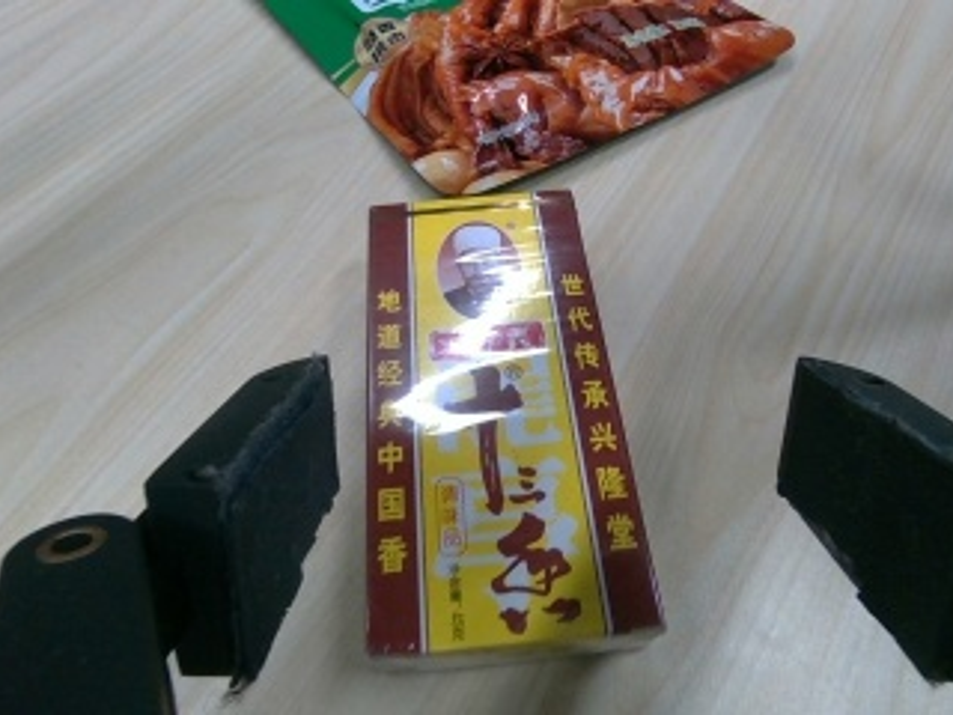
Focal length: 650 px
To fit around the small box near (510, 561), the fingers should spread 56 millimeters.
The small box near (510, 561) lies at roughly 130 millimeters from the camera.
The camera is separated from the green packet by 229 millimeters.
